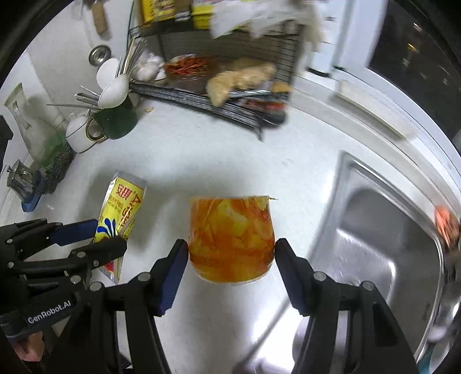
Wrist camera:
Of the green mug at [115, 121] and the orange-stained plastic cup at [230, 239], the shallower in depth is the orange-stained plastic cup.
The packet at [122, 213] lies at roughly 5 inches from the camera.
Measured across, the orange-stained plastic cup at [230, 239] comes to 2 inches.
